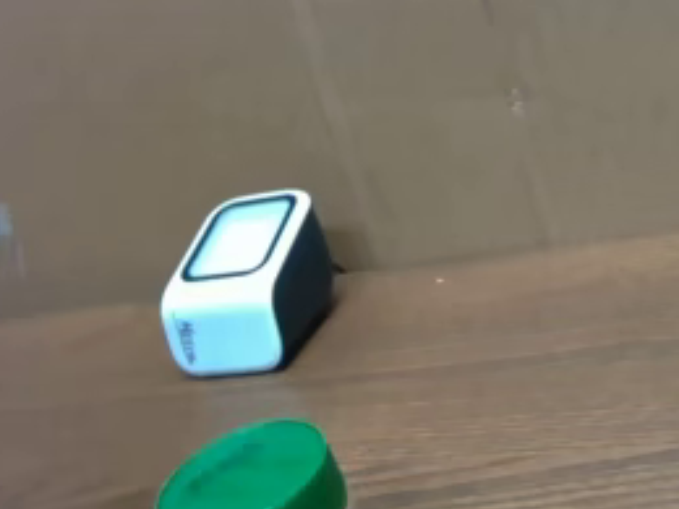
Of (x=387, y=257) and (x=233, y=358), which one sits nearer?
(x=233, y=358)

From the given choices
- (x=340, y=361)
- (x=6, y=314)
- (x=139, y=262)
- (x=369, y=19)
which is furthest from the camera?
(x=6, y=314)

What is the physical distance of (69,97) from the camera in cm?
77.0

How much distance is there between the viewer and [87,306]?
861 millimetres

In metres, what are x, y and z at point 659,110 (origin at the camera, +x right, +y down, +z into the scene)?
(0.223, -0.102, 0.565)

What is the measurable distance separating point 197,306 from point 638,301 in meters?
0.293

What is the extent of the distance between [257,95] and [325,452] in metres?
0.420

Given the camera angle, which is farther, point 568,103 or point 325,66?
point 325,66

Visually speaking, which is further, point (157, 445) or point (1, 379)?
point (1, 379)

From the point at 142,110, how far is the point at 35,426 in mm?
262

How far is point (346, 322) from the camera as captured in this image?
63.6 cm

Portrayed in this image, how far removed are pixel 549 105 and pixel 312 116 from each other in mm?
188

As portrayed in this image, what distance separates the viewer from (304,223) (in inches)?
24.62

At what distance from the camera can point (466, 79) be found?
0.614 metres

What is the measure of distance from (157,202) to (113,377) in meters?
0.170

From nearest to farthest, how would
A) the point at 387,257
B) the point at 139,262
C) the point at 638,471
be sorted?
the point at 638,471 → the point at 387,257 → the point at 139,262

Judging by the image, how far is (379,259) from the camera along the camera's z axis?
71.2 cm

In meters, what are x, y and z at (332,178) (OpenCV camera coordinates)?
(-0.002, -0.060, 0.697)

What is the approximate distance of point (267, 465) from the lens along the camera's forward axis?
330 mm

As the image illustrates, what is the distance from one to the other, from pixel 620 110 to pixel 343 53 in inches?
8.20

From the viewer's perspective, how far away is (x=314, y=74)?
0.662m

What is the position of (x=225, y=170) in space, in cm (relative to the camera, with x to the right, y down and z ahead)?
(-8.8, -6.8, 73.5)

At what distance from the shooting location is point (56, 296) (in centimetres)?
88.6
